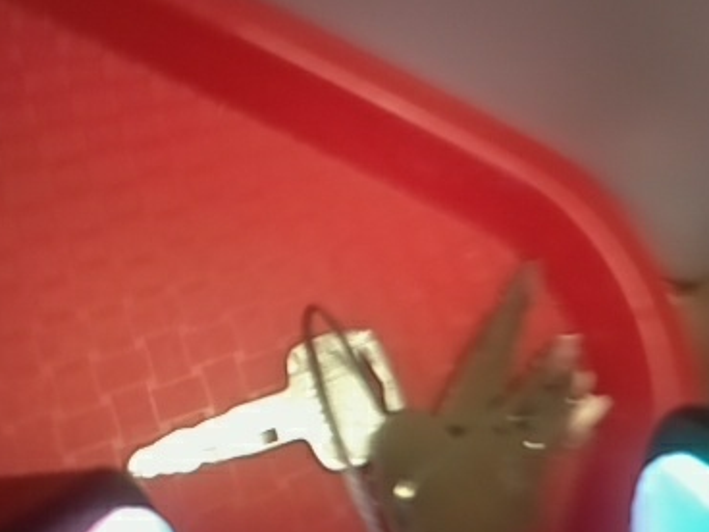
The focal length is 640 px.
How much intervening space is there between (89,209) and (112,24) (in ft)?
0.129

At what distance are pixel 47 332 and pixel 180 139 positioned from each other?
4.5 centimetres

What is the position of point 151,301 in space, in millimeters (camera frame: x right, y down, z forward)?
(-37, 7, 120)

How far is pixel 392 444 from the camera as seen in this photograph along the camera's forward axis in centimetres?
11.4

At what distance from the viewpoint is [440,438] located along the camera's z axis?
0.380 ft

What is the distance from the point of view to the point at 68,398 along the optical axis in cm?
11.2

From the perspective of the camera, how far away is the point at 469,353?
125 mm

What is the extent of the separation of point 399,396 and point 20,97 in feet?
0.310

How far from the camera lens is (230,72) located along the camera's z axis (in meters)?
0.131

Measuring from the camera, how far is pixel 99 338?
0.116 meters

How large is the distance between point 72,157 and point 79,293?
2.8 cm

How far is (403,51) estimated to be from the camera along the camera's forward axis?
127 mm

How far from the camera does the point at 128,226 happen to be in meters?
0.124

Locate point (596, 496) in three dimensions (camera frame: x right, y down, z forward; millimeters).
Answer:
(46, 44, 117)

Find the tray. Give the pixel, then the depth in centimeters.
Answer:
(60,160), 12.6 centimeters
